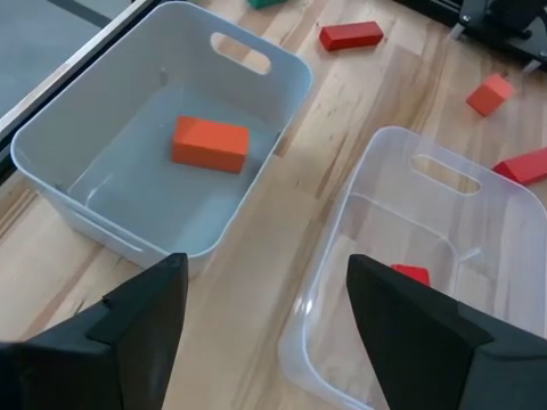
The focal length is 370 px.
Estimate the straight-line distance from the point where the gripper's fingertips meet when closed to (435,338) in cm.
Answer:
4.9

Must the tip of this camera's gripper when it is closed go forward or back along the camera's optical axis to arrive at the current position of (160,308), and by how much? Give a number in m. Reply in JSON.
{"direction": "back", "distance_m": 0.036}

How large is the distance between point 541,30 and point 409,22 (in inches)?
7.35

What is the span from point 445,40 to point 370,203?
0.306 meters

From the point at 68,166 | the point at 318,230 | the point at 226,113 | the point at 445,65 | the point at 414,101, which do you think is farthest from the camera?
the point at 445,65

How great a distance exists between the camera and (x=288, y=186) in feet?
1.116

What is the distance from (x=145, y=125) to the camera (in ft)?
1.069

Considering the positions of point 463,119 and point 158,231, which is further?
point 463,119

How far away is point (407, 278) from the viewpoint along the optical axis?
0.302ft

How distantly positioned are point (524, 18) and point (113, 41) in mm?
518

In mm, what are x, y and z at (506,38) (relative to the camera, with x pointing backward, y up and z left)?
(-520, 223, -309)

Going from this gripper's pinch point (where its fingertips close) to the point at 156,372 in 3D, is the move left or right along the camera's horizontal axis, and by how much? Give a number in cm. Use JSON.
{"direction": "left", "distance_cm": 2.5}

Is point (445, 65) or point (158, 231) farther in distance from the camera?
point (445, 65)

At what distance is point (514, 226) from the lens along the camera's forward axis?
0.308 meters

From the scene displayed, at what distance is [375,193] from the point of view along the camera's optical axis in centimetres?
35.7

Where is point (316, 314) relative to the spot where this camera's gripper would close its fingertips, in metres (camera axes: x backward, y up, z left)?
(-0.181, -0.066, -0.032)

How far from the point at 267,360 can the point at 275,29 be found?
1.192ft

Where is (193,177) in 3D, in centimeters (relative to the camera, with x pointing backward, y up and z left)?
(-31.5, 2.4, 7.0)

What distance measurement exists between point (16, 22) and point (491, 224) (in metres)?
1.797

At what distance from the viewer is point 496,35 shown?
519mm

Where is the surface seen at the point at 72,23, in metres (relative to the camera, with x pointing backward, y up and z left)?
(-1.473, 0.763, 0.844)

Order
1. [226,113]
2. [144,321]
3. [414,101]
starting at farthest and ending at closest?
[414,101] → [226,113] → [144,321]

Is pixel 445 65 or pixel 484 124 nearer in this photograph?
pixel 484 124

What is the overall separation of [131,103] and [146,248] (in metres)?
0.163

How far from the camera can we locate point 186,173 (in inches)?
12.38

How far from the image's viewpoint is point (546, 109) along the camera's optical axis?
1.636ft

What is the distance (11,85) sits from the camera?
1.264 m
